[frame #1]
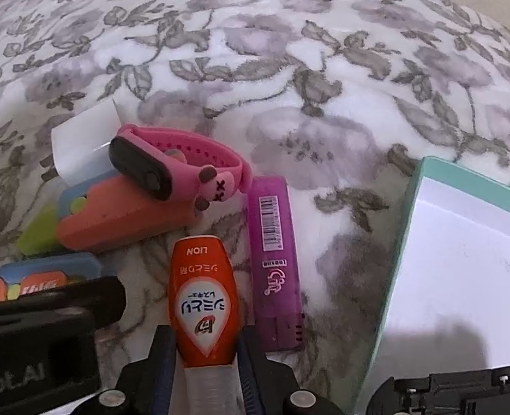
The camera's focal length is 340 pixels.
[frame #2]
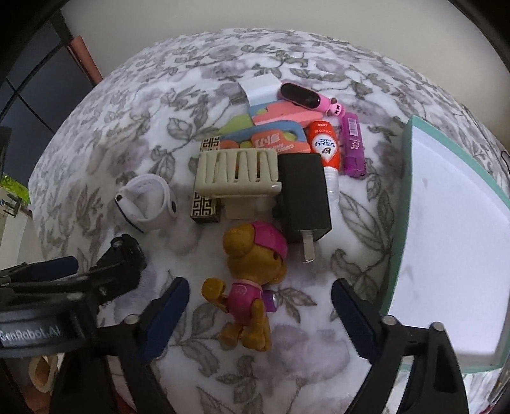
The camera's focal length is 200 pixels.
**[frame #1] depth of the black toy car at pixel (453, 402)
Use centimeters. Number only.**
9

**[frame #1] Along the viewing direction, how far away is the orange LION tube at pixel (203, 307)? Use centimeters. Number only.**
12

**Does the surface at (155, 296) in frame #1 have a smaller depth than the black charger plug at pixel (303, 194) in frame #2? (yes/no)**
no

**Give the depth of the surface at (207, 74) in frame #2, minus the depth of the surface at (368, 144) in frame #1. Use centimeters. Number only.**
5

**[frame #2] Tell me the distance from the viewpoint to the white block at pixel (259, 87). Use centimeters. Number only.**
17

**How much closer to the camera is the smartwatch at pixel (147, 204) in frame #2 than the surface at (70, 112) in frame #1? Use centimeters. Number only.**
5

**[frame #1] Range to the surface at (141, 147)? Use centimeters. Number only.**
14

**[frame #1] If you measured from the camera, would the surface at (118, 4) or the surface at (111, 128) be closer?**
surface at (111, 128)

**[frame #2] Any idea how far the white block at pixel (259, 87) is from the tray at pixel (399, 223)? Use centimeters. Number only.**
18

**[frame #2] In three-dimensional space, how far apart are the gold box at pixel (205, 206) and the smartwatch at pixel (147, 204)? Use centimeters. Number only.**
7

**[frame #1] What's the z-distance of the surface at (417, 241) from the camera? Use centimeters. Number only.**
15

